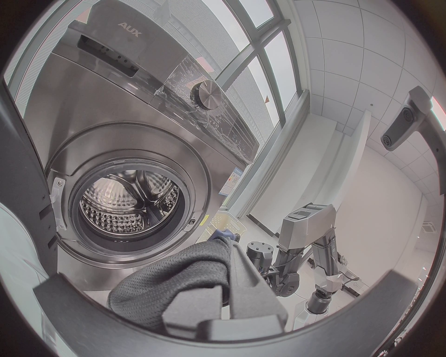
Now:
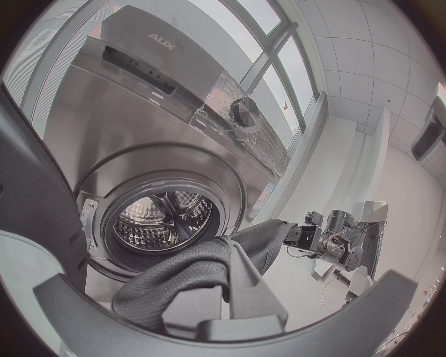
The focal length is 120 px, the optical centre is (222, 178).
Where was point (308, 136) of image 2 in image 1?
[287, 130]
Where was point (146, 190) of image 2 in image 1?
[108, 167]
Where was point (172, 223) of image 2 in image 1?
[144, 209]
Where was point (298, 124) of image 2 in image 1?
[278, 118]
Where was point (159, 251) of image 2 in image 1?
[129, 236]
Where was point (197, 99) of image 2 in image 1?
[156, 81]
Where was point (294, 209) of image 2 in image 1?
[269, 201]
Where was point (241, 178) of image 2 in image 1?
[204, 161]
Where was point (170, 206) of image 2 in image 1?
[141, 192]
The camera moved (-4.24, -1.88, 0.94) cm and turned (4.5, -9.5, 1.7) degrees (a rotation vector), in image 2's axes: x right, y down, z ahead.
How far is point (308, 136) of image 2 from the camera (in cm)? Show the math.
In image 1: (287, 130)
Lens distortion: too large to triangulate
Depth: about 169.5 cm
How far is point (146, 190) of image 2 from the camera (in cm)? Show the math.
In image 1: (108, 167)
Lens distortion: too large to triangulate
Depth: about 18.2 cm
